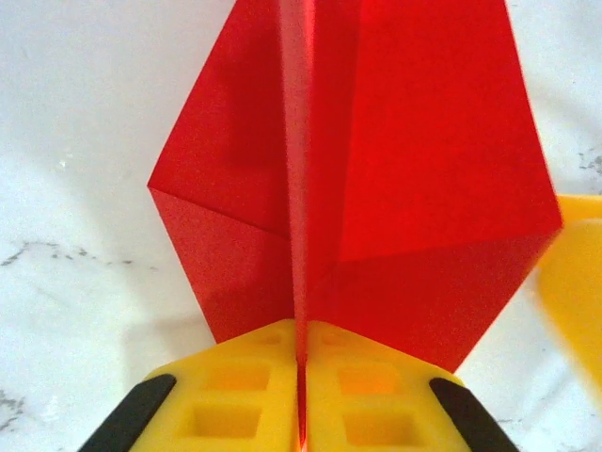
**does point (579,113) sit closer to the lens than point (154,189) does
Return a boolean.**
False

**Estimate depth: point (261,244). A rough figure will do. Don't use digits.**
Nine centimetres.

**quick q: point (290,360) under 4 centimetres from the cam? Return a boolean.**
False

